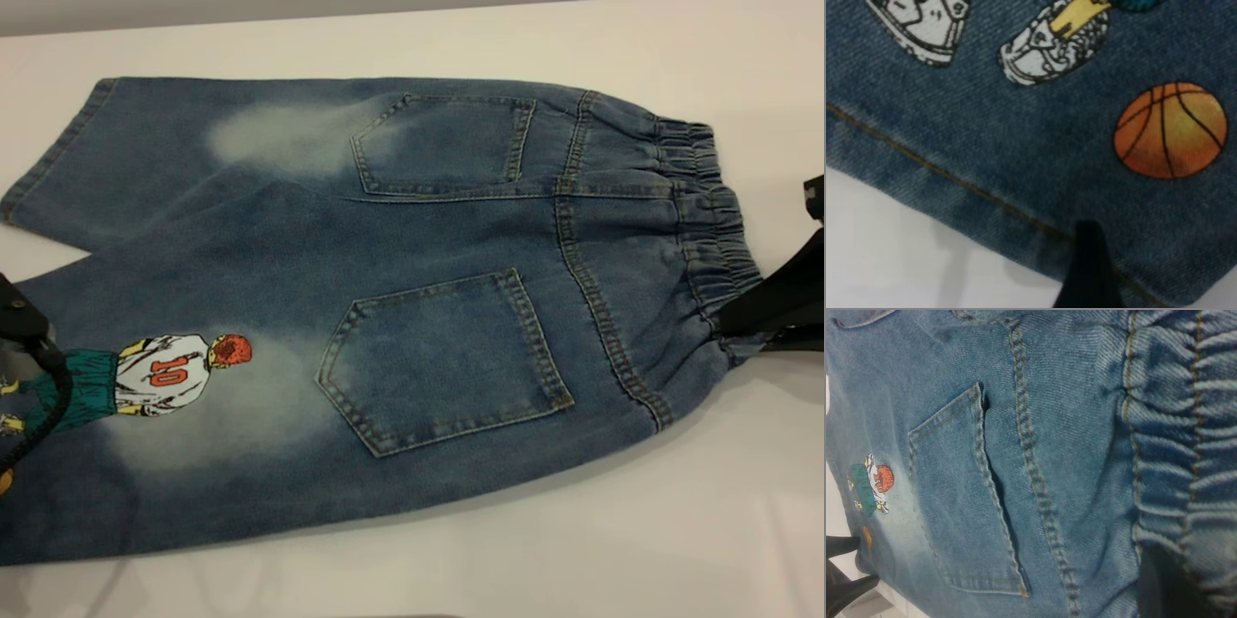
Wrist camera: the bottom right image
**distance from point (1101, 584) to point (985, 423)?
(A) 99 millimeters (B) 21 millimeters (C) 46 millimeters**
(A)

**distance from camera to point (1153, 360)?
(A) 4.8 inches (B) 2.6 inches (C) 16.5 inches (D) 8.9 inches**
(A)

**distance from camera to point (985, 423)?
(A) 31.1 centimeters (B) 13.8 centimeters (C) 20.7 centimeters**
(C)

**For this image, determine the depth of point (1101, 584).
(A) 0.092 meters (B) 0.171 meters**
(B)

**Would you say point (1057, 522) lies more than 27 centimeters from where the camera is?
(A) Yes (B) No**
(B)

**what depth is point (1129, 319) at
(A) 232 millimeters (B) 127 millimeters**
(B)

